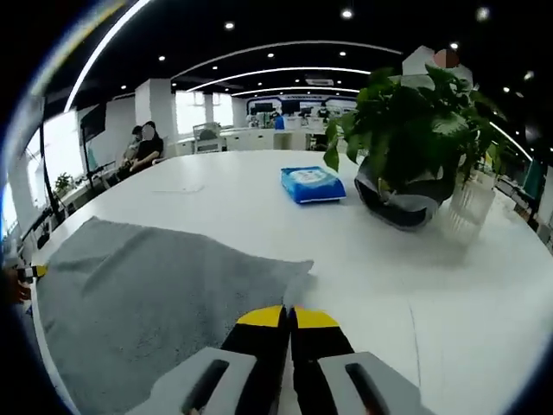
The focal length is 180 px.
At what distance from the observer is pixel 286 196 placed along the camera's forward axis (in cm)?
39.2

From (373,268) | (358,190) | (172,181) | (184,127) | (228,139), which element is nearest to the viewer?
(373,268)

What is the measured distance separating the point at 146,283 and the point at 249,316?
18.2 centimetres

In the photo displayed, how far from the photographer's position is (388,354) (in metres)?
0.11

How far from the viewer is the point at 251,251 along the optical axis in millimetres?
240

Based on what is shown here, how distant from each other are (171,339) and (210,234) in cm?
17.8

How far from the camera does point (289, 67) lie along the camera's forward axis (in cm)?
358.1

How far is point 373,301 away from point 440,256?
157 mm

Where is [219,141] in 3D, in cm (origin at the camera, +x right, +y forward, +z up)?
(-98.5, 245.6, 121.5)

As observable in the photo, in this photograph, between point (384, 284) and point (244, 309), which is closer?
point (244, 309)

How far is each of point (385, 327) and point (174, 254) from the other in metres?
0.28

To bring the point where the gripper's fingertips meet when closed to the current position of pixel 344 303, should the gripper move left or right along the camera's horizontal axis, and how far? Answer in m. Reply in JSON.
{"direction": "right", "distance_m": 0.049}

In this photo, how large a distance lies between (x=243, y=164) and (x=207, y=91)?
6281 mm

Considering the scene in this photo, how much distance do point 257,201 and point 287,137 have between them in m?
2.92

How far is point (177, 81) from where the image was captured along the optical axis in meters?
3.04

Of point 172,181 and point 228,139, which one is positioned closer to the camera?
point 172,181

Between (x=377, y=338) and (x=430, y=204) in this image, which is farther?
(x=430, y=204)

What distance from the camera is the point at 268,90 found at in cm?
519.7

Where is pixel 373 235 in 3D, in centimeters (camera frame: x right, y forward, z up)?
(14.0, 26.2, -2.2)

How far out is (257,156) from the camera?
2.585ft

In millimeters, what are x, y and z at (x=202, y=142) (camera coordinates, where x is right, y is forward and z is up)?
(-1269, 2423, 1223)

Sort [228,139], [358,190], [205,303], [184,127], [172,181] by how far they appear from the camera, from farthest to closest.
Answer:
[184,127] > [228,139] > [172,181] > [358,190] > [205,303]

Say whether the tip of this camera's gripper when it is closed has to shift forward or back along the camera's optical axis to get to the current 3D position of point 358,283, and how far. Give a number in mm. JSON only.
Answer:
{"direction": "forward", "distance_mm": 58}

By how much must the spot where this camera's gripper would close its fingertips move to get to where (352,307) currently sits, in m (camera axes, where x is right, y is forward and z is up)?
(0.057, 0.032, -0.031)

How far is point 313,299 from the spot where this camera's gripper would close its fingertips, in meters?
0.05

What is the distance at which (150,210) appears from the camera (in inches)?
14.18

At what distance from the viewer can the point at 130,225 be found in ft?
0.95
